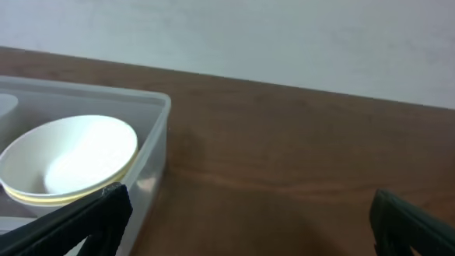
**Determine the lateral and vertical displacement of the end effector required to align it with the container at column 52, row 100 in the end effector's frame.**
Left by 9.1 inches; down by 1.4 inches

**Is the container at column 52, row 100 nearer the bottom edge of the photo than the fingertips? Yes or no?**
No

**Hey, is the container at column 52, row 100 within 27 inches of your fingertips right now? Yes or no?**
Yes

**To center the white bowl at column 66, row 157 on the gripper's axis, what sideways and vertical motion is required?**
Left by 7.7 inches; down by 3.3 inches

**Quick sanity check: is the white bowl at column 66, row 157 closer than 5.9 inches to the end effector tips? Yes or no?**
No

